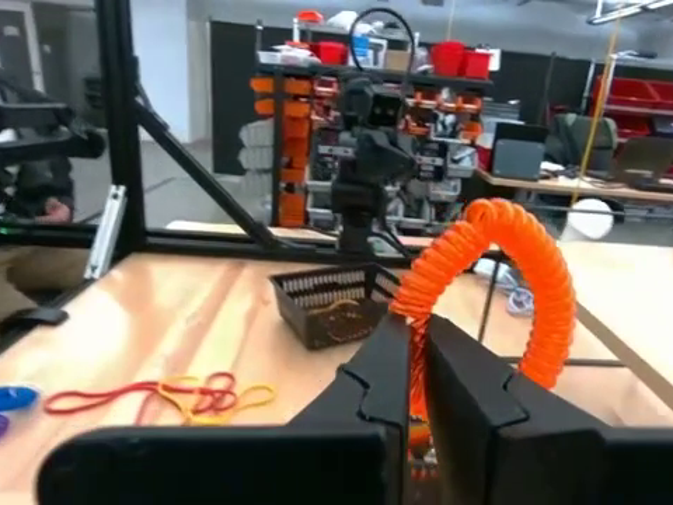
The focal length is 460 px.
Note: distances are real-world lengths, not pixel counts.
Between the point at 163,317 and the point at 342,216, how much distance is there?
1.038 feet

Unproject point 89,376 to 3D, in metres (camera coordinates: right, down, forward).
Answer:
(-0.232, 0.117, 0.441)

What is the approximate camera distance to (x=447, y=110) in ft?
6.929

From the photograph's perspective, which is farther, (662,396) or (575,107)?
(575,107)

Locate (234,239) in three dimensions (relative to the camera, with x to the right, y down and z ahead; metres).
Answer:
(-0.171, -0.022, 0.785)

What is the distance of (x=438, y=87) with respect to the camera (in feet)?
6.878

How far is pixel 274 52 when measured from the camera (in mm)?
2446

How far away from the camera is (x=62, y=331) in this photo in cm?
51.3

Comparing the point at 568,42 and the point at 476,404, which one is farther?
the point at 568,42

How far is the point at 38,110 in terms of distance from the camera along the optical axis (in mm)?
801

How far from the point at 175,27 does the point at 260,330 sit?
422.6 cm

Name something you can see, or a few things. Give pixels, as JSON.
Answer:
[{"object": "orange coiled ring", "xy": [499, 286]}]

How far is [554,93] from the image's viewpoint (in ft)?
12.424

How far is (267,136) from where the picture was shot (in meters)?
2.630

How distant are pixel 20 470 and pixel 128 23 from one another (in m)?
0.578

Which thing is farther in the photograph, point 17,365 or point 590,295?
point 17,365

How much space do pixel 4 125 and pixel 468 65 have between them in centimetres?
189.4

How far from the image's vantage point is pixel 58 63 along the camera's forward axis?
391.7 cm
